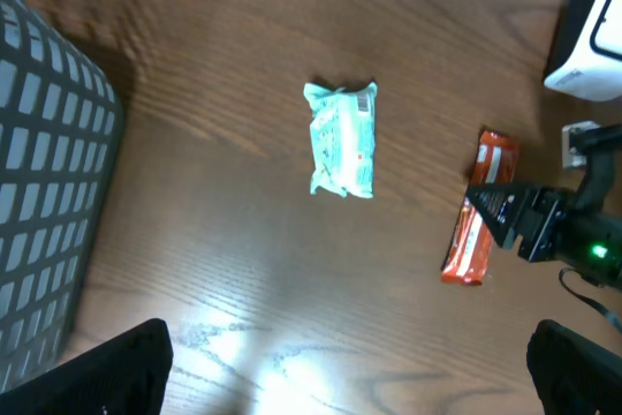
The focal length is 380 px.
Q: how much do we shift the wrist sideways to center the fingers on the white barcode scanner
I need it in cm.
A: right by 26.8
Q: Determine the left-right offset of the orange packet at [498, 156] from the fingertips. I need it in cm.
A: right by 17.9
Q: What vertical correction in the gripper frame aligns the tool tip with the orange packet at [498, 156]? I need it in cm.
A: down by 6.9
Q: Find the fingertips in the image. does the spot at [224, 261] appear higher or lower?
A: higher
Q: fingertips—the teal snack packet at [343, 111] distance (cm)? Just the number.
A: 31.8
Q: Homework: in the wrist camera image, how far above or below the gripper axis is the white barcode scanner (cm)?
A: up by 6.7
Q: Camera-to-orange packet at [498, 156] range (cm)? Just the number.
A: 44.2
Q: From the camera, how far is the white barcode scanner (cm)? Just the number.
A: 37.2
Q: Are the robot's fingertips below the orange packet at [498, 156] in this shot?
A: yes
